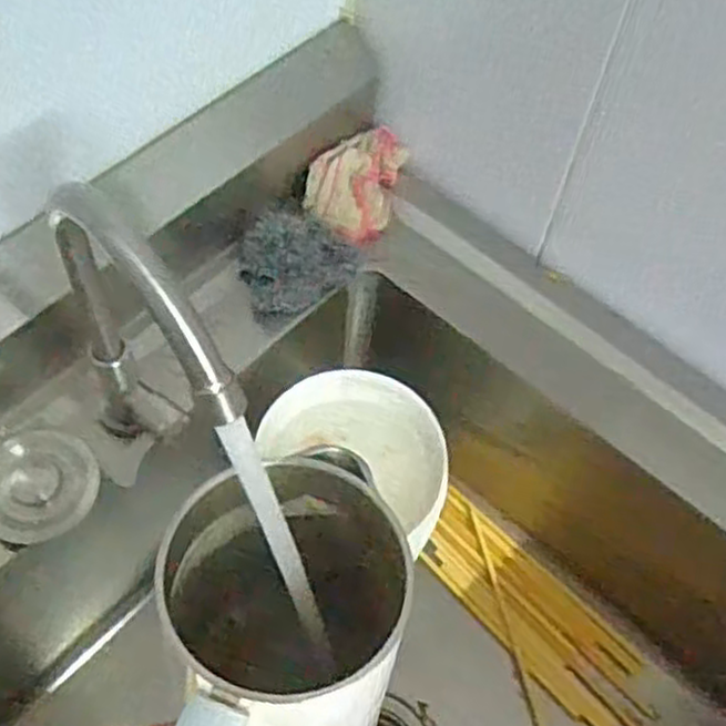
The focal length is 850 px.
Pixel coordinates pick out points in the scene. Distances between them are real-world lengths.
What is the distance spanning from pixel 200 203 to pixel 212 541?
0.265 m

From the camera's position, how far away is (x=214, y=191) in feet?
2.103

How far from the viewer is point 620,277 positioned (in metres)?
0.712

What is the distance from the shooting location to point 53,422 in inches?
24.41

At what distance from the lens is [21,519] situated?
569mm

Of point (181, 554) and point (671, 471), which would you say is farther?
point (671, 471)

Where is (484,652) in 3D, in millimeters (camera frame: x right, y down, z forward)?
(111, 263, 774)

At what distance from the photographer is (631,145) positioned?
67.7 centimetres

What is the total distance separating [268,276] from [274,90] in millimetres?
142

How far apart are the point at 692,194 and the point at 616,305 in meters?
0.106

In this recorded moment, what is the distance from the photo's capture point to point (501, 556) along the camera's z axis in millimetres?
813

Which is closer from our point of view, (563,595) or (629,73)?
(629,73)

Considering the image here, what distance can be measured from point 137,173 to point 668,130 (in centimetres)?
40.3

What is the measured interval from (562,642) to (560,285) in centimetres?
32.8

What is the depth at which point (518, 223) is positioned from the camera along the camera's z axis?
719 mm

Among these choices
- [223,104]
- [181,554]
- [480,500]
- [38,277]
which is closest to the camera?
[181,554]

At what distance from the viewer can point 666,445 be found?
745 mm

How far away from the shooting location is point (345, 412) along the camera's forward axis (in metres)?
0.692

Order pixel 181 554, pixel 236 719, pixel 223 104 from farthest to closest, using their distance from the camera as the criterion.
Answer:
pixel 223 104 → pixel 181 554 → pixel 236 719

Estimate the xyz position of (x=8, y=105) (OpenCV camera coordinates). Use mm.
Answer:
(-214, -155, 513)

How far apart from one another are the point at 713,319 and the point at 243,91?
413 mm

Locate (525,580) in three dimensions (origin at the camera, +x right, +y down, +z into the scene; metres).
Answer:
(0.154, 0.206, 0.806)

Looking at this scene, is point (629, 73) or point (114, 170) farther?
point (629, 73)
